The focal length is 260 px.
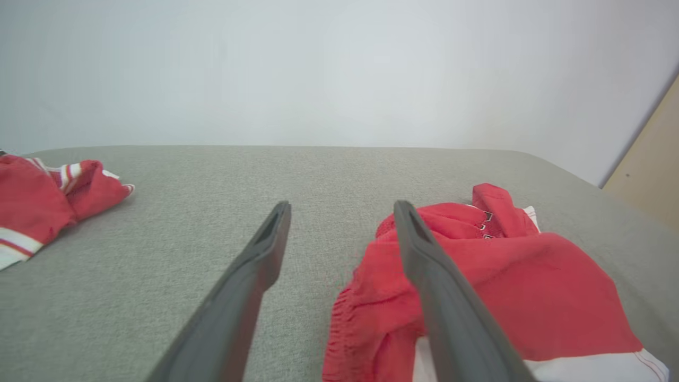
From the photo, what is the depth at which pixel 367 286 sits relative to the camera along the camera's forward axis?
0.434 feet

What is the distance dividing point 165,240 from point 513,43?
0.861 meters

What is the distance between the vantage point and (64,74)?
436 mm

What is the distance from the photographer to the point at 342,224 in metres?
0.272

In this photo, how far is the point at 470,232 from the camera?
8.26 inches

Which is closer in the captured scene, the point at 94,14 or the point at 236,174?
the point at 236,174

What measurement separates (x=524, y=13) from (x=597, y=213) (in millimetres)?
536

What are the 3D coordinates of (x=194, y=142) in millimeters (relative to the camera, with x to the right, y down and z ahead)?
(-309, -90, 556)

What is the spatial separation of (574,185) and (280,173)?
54.4 cm

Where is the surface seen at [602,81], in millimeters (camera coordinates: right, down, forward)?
(881, -344, 824)

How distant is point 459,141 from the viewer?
77.3 cm

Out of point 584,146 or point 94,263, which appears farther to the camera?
point 584,146

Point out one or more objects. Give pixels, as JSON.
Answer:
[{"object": "tan panel", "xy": [652, 169]}]

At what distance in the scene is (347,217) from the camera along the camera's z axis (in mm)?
281

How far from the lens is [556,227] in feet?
1.095

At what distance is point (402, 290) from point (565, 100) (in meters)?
1.029

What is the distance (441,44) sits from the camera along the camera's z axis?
614 millimetres

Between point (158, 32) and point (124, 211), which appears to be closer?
point (124, 211)
